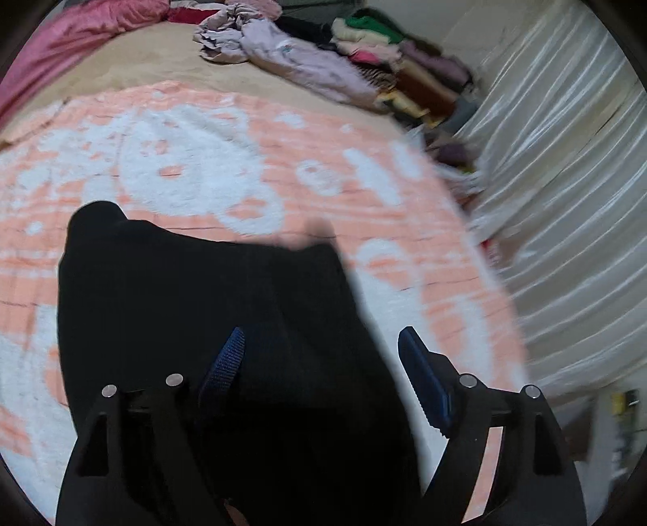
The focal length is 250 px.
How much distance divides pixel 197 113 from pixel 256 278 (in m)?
0.277

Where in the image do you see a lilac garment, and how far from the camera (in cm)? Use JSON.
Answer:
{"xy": [291, 56], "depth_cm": 54.0}

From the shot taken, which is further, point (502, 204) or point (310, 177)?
point (502, 204)

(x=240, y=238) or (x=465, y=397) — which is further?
(x=240, y=238)

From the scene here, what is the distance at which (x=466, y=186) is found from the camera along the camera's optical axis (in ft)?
3.930

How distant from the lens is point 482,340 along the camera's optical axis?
0.314 m

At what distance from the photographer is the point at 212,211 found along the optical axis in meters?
0.221

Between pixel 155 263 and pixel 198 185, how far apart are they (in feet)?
0.347

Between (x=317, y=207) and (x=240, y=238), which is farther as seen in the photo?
(x=317, y=207)

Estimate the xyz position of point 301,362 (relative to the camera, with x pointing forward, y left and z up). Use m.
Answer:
(0.177, 0.015, -0.072)

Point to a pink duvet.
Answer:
(60, 36)

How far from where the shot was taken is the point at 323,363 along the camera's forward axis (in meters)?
0.185

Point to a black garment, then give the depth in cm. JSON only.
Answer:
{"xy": [201, 307], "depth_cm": 16.3}

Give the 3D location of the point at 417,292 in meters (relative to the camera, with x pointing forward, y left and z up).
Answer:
(0.295, -0.119, -0.033)

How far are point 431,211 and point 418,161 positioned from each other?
207 mm

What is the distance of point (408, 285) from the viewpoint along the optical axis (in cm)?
29.3

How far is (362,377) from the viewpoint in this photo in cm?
19.4

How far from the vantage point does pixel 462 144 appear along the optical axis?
1212 mm

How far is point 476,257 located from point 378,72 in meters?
1.250

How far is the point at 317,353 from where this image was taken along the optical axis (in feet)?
0.616
